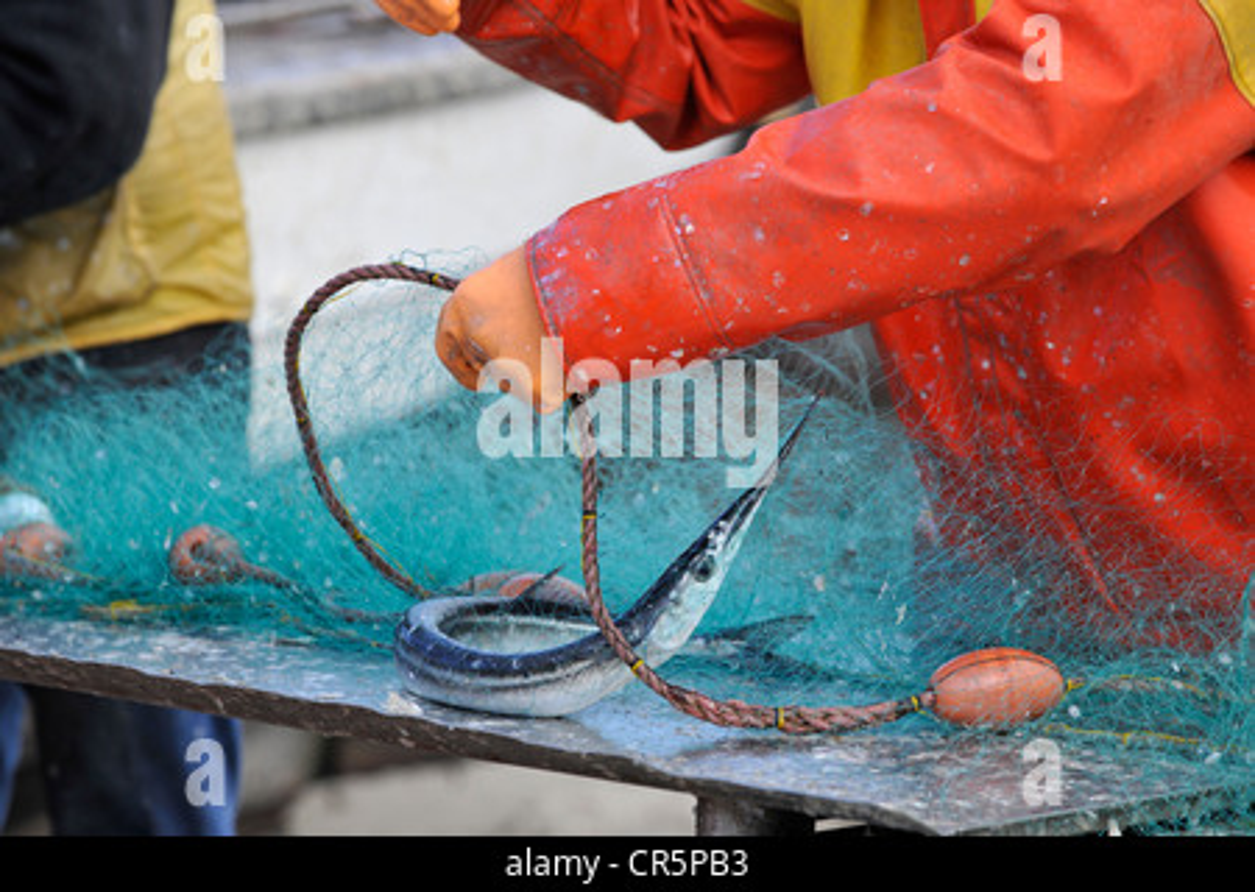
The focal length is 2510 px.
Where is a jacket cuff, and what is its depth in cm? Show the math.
Pixel: (620, 288)
Edges: (561, 218), (690, 360)
Apparent size = √((690 - 561)² + (360 - 218)²) = 192 px
True size ≈ 14.2 cm
Depth = focal length × true size / apparent size = 2510 × 14.2 / 192 = 185.6 cm
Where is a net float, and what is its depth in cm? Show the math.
Pixel: (994, 687)
Edges: (927, 695), (1063, 681)
Apparent size = √((1063 - 927)² + (695 - 681)²) = 137 px
True size ≈ 10.4 cm
Depth = focal length × true size / apparent size = 2510 × 10.4 / 137 = 190.5 cm
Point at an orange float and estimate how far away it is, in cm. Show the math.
Pixel: (207, 556)
Edges: (171, 556), (244, 561)
Apparent size = √((244 - 171)² + (561 - 556)²) = 73 px
True size ≈ 6.7 cm
Depth = focal length × true size / apparent size = 2510 × 6.7 / 73 = 230.4 cm
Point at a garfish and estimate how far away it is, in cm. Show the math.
Pixel: (567, 631)
Edges: (411, 692), (812, 408)
Apparent size = √((812 - 411)² + (692 - 408)²) = 491 px
True size ≈ 37.7 cm
Depth = focal length × true size / apparent size = 2510 × 37.7 / 491 = 192.7 cm
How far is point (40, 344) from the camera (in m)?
2.791
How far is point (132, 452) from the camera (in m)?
2.461
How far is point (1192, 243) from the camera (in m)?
1.900
